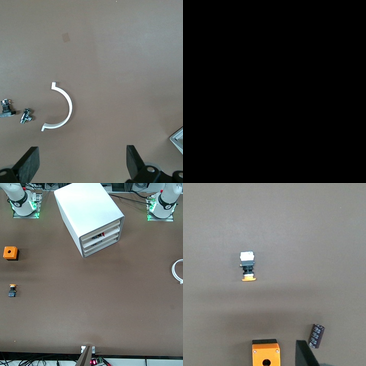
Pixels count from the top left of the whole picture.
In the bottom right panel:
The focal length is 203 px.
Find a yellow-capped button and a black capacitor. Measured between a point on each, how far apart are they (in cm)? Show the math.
Yellow-capped button: pixel (249, 268), depth ≈ 54.7 cm
Black capacitor: pixel (316, 334), depth ≈ 57.0 cm
Difference across the image ≈ 26.7 cm
Depth difference = 57.0 - 54.7 = 2.3 cm
Straight-line distance = sqrt(difference across the image^2 + depth difference^2) = sqrt(26.7^2 + 2.3^2) = 26.8 cm
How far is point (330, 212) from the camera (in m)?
0.562
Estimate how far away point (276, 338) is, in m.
0.587
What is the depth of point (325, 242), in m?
0.569
